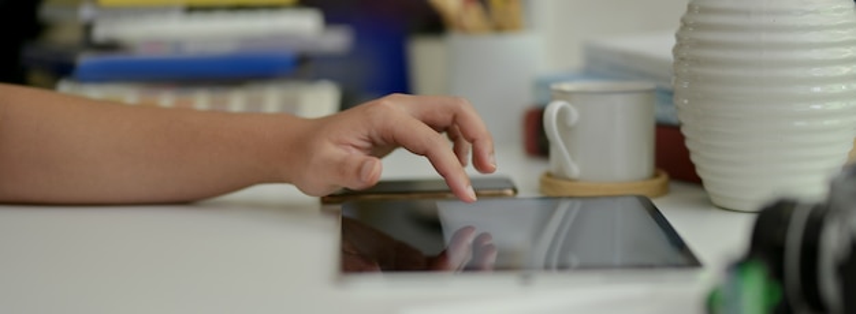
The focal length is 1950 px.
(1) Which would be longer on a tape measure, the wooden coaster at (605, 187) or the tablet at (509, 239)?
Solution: tablet
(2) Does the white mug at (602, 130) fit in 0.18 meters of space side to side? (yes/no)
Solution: Yes.
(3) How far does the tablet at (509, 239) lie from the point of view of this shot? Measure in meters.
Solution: 1.36
